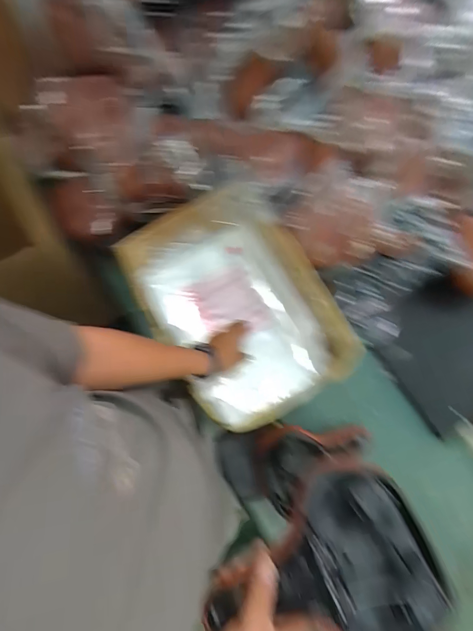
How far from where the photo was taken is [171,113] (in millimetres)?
706

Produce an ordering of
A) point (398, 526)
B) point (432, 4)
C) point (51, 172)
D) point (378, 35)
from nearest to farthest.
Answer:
point (398, 526) < point (378, 35) < point (432, 4) < point (51, 172)

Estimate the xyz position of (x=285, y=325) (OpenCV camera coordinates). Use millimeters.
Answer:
(111, 23, 758)

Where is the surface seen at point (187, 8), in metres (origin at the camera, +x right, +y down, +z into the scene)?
(-0.099, -0.617, 0.672)

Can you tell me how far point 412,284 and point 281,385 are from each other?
35.7 centimetres

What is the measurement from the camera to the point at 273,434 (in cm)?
69.7

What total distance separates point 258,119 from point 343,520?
0.620 meters

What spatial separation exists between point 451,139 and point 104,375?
844mm

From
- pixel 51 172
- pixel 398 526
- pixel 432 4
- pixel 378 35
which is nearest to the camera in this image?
pixel 398 526

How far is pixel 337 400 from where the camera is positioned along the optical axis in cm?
75.8

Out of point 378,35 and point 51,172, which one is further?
point 51,172

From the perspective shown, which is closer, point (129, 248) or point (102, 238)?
point (129, 248)

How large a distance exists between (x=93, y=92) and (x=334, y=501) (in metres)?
0.810

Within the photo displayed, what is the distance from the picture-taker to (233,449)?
721mm

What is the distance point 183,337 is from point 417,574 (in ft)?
1.811

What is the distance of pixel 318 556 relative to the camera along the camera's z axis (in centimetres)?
31.9

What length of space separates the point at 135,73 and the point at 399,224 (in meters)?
0.588

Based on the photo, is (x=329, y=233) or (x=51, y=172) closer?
(x=329, y=233)

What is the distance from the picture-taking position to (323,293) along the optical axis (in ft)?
2.232

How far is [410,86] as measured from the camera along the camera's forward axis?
24.39 inches

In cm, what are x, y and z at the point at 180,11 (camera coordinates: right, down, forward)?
(-11.2, -61.2, 67.1)

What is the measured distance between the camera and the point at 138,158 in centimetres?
67.9

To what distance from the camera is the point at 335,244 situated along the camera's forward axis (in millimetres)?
655
